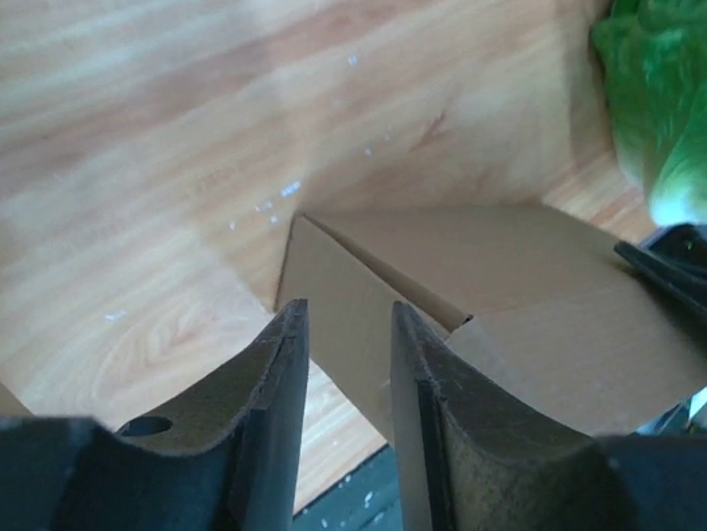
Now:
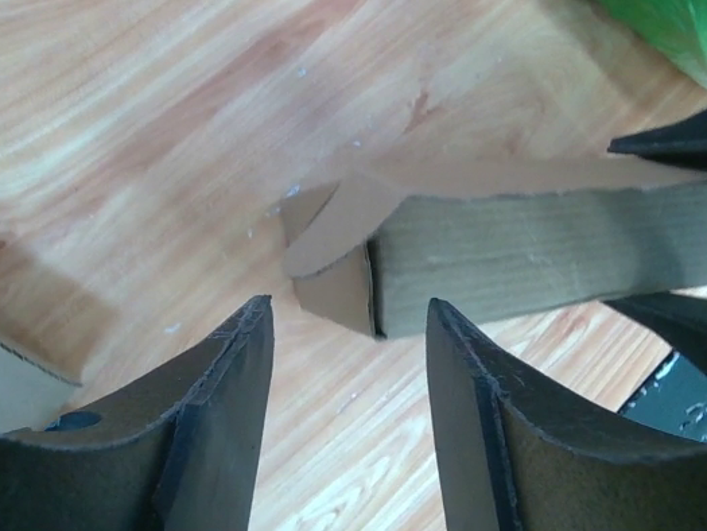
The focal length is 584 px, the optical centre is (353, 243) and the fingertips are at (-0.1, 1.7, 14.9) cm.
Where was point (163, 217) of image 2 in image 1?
[145, 192]
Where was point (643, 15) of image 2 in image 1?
[635, 112]
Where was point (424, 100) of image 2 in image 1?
[440, 122]
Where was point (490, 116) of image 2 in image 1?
[480, 151]
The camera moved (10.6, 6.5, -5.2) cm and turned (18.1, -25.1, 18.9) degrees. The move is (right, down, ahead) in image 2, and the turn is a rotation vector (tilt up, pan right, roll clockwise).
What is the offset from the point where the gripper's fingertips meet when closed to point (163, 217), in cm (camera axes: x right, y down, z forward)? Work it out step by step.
Match in image 1: (145, 192)
Lens distortion: small
Without the rotation = (145, 192) rotated by (-18.1, 25.1, -18.9) degrees = (430, 404)
Disparity in x = 430 - 163 = 267 px
Pixels from centre = 430 - 353 = 77 px
Depth = (focal length × move right - pixels from centre × move ahead) / disparity = (584 × 10.6 - 77 × (-5.2)) / 267 = (6190.4 - (-400.4)) / 267 = 6590.8 / 267 = 24.7 cm
Right of the camera = (x - centre x) × depth / focal length = (163 - 353) × 24.7 / 584 = -8.0 cm
Down from the camera = (y - centre y) × depth / focal length = (217 - 243) × 24.7 / 584 = -1.1 cm
Offset = (right, down, depth) - fingertips = (-8.0, -1.1, 24.7) - (-0.1, 1.7, 14.9) = (-7.9, -2.8, 9.8) cm
If I closed now, would that point be between the fingertips? no
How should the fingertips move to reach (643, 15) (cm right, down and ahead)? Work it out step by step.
Match in image 1: (635, 112)
Lens distortion: small
Without the rotation = (635, 112) rotated by (-18.1, 25.1, -18.9) degrees = (976, 123)
Disparity in x = 976 - 643 = 333 px
Pixels from centre = 976 - 353 = 623 px
Depth = (focal length × move right - pixels from centre × move ahead) / disparity = (584 × 10.6 - 623 × (-5.2)) / 333 = (6190.4 - (-3239.6)) / 333 = 9430 / 333 = 28.3 cm
Right of the camera ≈ 14.2 cm
Down from the camera ≈ -11.2 cm
Offset = (right, down, depth) - fingertips = (14.2, -11.2, 28.3) - (-0.1, 1.7, 14.9) = (14.3, -12.9, 13.4) cm
If I closed now, would that point be between the fingertips? no
